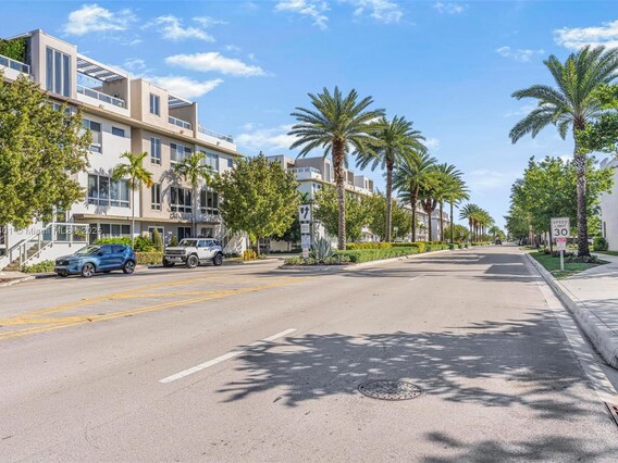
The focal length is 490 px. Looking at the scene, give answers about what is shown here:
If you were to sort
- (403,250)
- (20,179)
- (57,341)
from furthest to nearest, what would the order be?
1. (403,250)
2. (20,179)
3. (57,341)

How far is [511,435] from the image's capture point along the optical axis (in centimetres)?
412

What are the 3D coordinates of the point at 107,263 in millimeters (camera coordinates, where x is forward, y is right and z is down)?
(26158, -10771, 1711)

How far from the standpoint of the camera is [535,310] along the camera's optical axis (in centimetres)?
1149

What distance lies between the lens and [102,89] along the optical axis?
132ft

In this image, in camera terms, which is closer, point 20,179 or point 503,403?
point 503,403

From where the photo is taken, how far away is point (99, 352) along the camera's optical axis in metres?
7.09

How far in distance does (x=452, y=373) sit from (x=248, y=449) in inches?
122

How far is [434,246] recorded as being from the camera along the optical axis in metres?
64.9

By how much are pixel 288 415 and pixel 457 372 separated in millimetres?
2513

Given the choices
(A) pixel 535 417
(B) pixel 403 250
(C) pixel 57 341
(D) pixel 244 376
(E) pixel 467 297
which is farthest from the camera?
(B) pixel 403 250

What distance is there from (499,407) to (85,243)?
33362mm

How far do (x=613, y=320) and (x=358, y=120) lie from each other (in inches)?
1069

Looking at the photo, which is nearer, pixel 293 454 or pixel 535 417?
pixel 293 454

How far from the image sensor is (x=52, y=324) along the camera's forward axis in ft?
31.1

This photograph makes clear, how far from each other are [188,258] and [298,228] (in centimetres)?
3326

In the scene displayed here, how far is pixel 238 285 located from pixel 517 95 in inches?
852

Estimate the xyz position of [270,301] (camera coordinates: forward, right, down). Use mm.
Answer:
(12716, -1003, 1822)

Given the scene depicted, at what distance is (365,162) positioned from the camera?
1809 inches

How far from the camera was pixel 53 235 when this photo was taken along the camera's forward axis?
3040cm

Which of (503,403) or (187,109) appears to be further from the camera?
(187,109)

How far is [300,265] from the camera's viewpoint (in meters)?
28.5

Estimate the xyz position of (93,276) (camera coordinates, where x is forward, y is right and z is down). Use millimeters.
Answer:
(24815, -10933, 2284)
